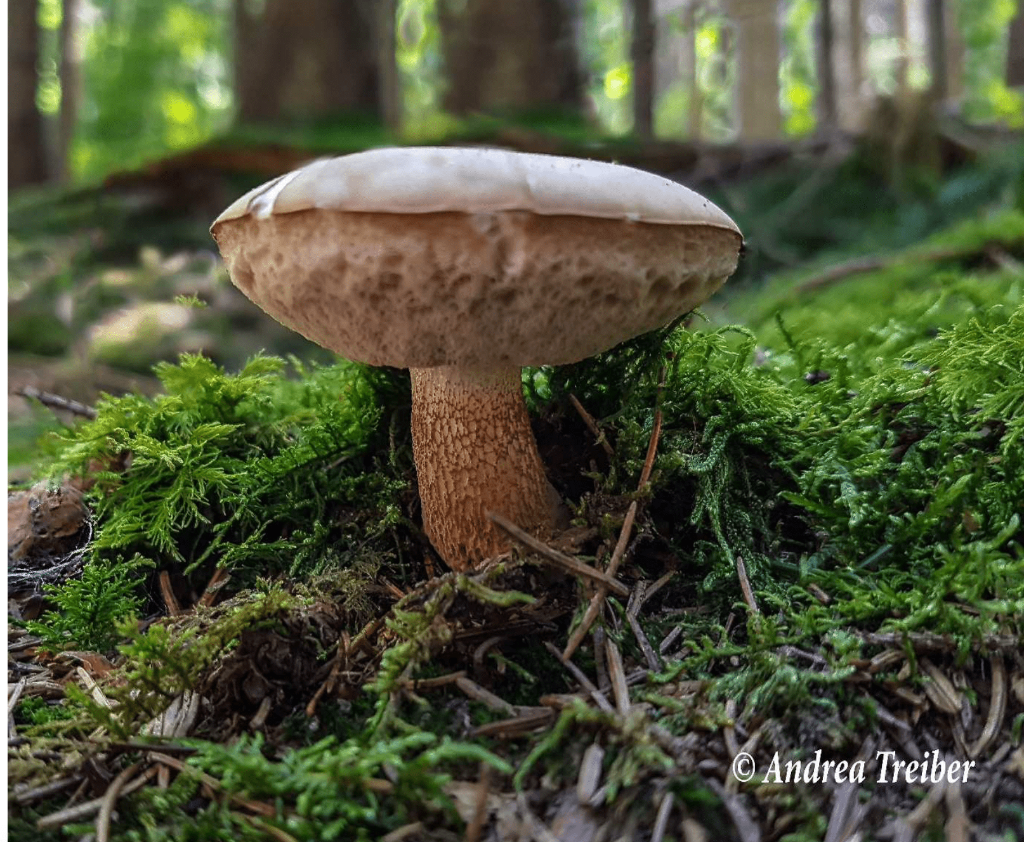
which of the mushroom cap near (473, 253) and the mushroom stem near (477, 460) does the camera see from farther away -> mushroom stem
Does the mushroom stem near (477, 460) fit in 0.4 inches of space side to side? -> no
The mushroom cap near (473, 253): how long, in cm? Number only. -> 8.9
